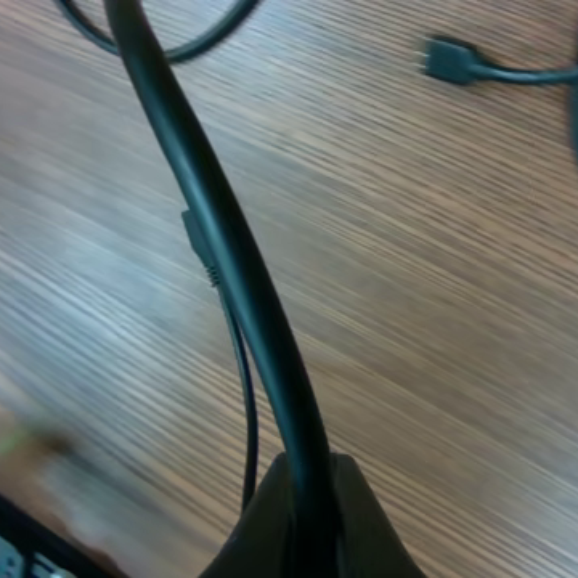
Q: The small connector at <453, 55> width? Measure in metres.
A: About 0.020 m.
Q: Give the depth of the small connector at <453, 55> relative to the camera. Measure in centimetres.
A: Roughly 20.9 cm from the viewpoint.
